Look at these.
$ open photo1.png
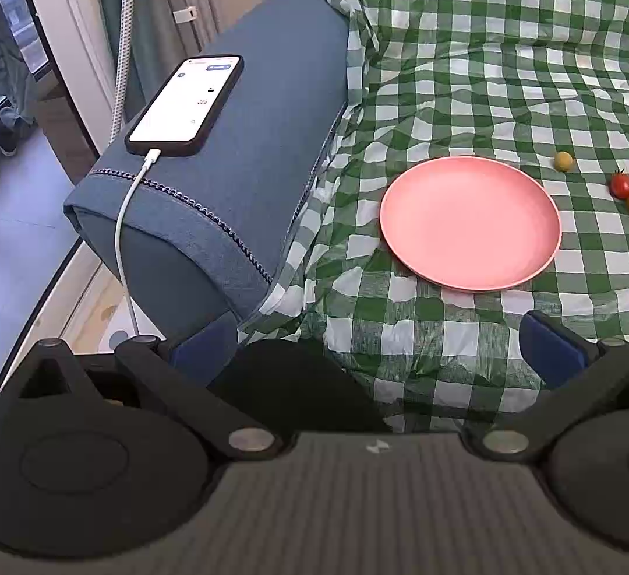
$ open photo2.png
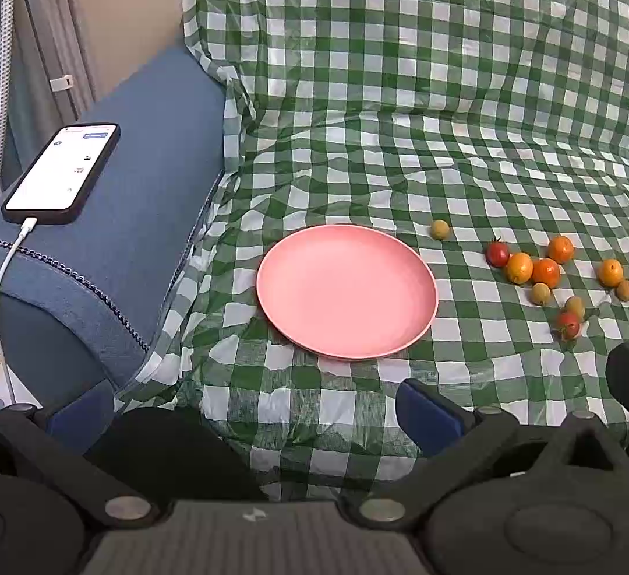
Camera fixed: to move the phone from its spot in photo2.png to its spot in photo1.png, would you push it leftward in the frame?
No.
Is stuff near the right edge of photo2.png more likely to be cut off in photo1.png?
Yes.
